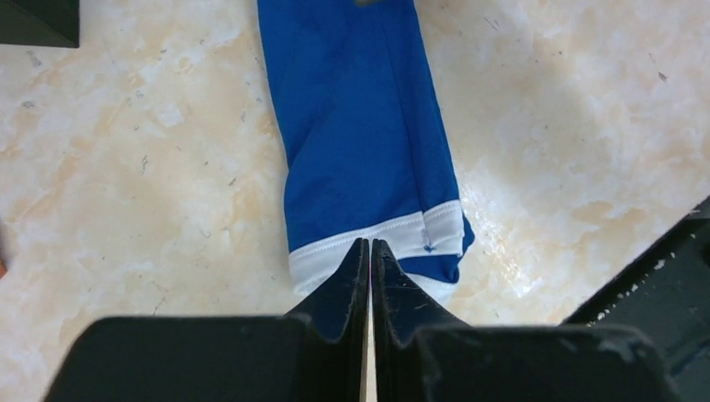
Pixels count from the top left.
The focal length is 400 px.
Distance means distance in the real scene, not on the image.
Straight-line distance, the spot at (567, 362) to the spot at (453, 89): 235 mm.
Judging by eye, the spot at (589, 83) is 254 mm from the camera.
The distance between the lens and the spot at (219, 289) is 231 mm.
